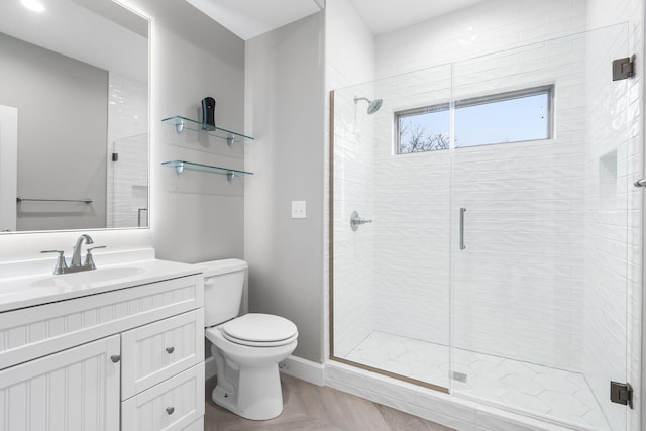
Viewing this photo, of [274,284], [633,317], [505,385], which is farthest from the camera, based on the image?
[274,284]

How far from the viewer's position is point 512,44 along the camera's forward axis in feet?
7.63

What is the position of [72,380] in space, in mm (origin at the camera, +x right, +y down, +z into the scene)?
(-811, 532, 1013)

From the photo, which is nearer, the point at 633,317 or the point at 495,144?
the point at 633,317

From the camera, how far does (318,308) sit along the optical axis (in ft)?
6.69

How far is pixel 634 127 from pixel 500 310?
3.95ft

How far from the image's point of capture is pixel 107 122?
159 cm

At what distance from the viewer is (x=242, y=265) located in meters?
2.02

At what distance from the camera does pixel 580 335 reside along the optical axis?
1844 millimetres

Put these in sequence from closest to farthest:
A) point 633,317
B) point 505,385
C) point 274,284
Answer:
point 633,317
point 505,385
point 274,284

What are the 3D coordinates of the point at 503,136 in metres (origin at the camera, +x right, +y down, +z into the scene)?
(1.15, -0.50, 2.00)

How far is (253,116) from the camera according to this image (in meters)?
2.30

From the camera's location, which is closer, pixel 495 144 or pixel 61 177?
pixel 61 177

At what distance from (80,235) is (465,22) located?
117 inches

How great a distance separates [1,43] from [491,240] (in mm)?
2629

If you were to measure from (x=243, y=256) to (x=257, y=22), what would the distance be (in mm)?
1637

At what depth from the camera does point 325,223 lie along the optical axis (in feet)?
6.70

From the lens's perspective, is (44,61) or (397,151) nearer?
(44,61)

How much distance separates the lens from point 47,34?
1389mm

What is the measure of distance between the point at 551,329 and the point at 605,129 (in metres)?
1.17

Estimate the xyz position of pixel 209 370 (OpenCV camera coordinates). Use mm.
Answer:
(-743, 1017, 2051)

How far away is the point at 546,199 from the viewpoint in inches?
73.0

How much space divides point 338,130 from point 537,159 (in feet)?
4.08
